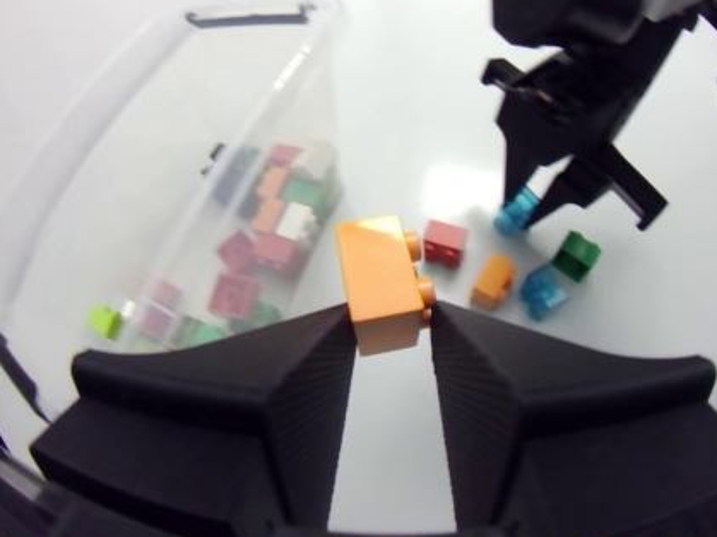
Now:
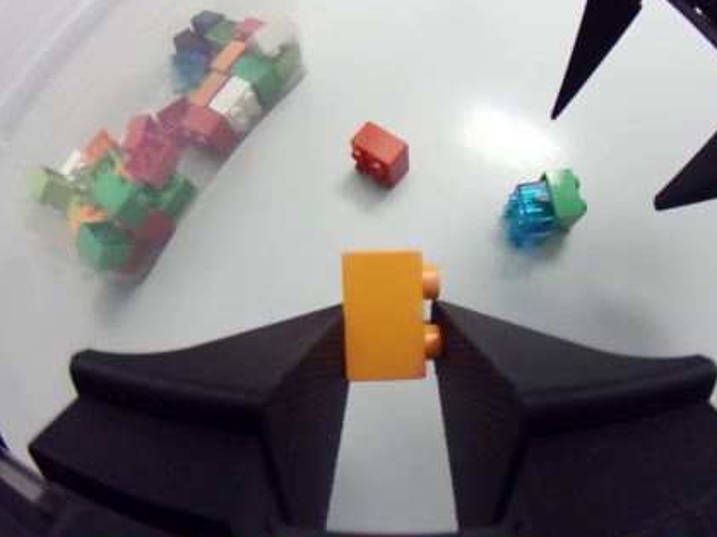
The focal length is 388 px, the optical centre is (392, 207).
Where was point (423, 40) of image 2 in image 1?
[430, 135]
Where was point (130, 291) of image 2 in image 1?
hidden
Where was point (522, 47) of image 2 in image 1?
hidden
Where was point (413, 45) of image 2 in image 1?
[424, 142]
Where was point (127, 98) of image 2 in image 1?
[238, 244]
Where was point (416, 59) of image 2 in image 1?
[432, 153]
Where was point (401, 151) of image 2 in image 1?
[464, 237]
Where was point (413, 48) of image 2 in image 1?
[425, 145]
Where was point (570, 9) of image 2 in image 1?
hidden
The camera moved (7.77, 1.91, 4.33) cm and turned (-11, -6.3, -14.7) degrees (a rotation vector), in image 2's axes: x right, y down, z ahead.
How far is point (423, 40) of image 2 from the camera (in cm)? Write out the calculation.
In image 1: (430, 135)
Lens distortion: too large to triangulate
Depth ≈ 31.2 cm
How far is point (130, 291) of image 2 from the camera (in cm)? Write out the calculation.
In image 1: hidden, so can't triangulate
Depth ≈ 23.9 cm
